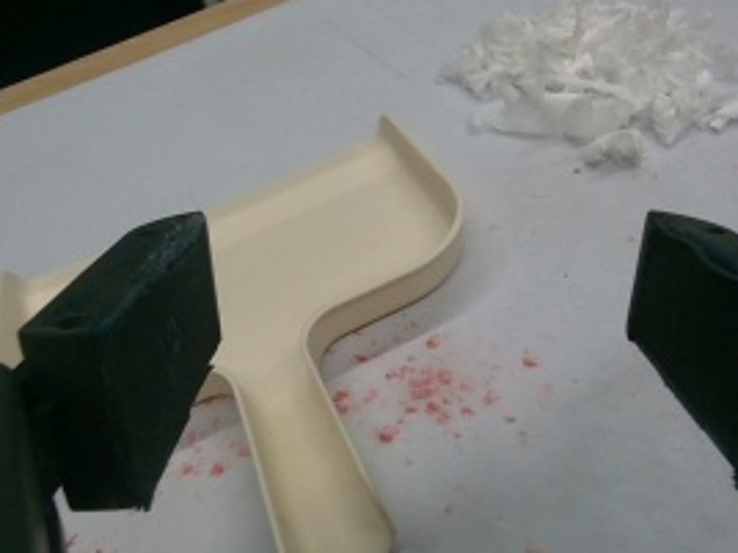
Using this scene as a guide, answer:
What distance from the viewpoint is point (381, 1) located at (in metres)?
0.395

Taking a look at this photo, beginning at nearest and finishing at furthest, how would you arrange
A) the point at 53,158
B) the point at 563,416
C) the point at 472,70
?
the point at 563,416, the point at 472,70, the point at 53,158

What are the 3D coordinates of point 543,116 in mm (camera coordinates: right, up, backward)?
(78, 71, -264)

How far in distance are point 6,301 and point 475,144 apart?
0.687 feet

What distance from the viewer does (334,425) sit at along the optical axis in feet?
0.611

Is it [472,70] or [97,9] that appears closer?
[472,70]

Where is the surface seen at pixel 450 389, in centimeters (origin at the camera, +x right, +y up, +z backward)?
(2.6, -3.6, -18.7)

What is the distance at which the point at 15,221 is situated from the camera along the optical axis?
0.982 feet

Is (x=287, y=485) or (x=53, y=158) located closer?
(x=287, y=485)

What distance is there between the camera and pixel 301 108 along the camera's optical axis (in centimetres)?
32.1

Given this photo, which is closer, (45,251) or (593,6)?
(45,251)

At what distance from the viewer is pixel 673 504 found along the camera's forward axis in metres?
0.151

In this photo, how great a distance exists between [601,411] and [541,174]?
0.366 ft

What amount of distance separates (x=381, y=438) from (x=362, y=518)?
0.024 m

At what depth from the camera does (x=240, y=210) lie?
0.268 m

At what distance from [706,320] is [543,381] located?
9.8 centimetres

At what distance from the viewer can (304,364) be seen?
20.3 centimetres

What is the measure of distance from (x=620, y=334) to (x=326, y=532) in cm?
10.9

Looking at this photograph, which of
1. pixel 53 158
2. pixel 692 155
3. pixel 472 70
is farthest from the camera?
pixel 53 158

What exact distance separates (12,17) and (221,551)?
1.881 m

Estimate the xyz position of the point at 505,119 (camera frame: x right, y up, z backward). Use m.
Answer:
(0.063, 0.072, -0.274)

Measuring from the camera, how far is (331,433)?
185mm

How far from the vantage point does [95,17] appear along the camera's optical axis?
1.642 metres
